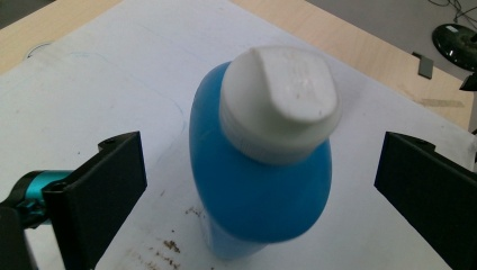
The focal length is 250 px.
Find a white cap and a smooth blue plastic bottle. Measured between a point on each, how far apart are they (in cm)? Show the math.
White cap: at (280, 114), depth ≈ 5.2 cm
Smooth blue plastic bottle: at (263, 199), depth ≈ 7.3 cm
Difference in the image plane ≈ 2.4 cm
Depth difference = 7.3 - 5.2 = 2.1 cm
Straight-line distance = √(difference in the image plane² + depth difference²) = √(2.4² + 2.1²) = 3.2 cm
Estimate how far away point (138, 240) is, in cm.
21.0
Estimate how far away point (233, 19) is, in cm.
35.0
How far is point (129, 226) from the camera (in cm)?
21.4
